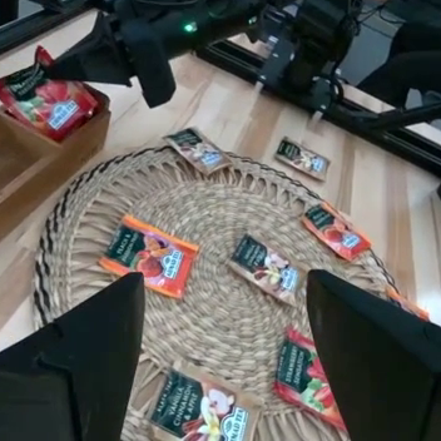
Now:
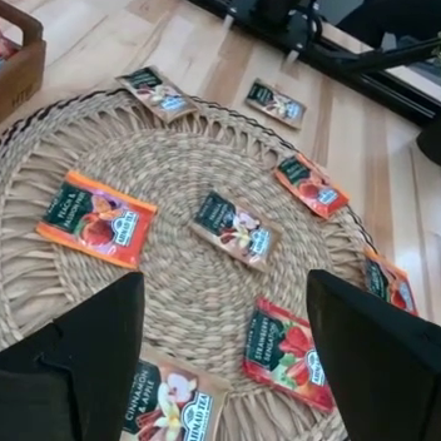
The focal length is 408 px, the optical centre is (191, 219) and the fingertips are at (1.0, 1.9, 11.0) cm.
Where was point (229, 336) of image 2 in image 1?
[262, 360]
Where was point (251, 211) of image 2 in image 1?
[280, 252]
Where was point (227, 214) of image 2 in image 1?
[259, 255]
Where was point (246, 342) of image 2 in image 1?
[277, 366]
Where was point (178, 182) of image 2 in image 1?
[216, 226]
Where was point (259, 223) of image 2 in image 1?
[288, 263]
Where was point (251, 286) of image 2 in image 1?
[281, 318]
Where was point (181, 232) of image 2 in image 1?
[219, 269]
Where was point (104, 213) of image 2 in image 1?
[155, 251]
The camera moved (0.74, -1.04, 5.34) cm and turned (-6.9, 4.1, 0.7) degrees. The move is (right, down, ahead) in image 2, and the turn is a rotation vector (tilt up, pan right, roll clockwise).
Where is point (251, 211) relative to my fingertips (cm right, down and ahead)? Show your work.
Same point in image 1: (280, 252)
Lens distortion: small
With the camera's turn undone = (280, 252) rotated by (6.9, -4.1, -0.7) degrees = (250, 202)
Shift in y = 202 - 211 = -9 px, too small to triangulate
Estimated depth ≈ 36.9 cm
Right of the camera = (x - centre x) × depth / focal length = (251 - 191) × 36.9 / 408 = 5.4 cm
Down from the camera = (y - centre y) × depth / focal length = (211 - 219) × 36.9 / 408 = -0.7 cm
From the fingertips = (right, down, depth) - fingertips = (5.4, -0.7, 36.9) - (1.0, 1.9, 11.0) = (4.4, -2.6, 25.9) cm
Would the fingertips close on that exact spot? no
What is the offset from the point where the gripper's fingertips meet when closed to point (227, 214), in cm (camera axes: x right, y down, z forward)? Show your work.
Same point in image 1: (259, 255)
Lens distortion: small
With the camera's turn undone = (259, 255) rotated by (6.9, -4.1, -0.7) degrees = (229, 205)
Shift in y = 205 - 214 = -9 px, too small to triangulate
Estimated depth ≈ 35.2 cm
Right of the camera = (x - centre x) × depth / focal length = (227 - 191) × 35.2 / 408 = 3.1 cm
Down from the camera = (y - centre y) × depth / focal length = (214 - 219) × 35.2 / 408 = -0.4 cm
From the fingertips = (right, down, depth) - fingertips = (3.1, -0.4, 35.2) - (1.0, 1.9, 11.0) = (2.1, -2.3, 24.2) cm
Would the fingertips close on that exact spot? no
